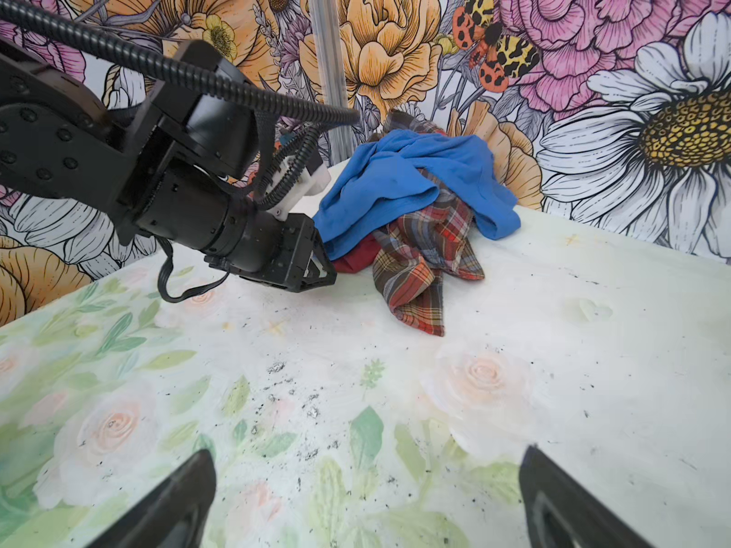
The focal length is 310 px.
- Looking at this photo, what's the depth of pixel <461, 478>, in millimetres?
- Estimated at 235 millimetres.
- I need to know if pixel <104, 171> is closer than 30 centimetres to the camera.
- yep
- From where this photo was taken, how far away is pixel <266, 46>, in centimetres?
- Pixel <266, 46> sits about 61.1 centimetres away.
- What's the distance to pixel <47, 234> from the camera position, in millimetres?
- I'd say 478 millimetres.
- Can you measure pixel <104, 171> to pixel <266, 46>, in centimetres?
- I'd say 55.4 centimetres.
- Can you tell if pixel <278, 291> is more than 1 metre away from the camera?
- nope
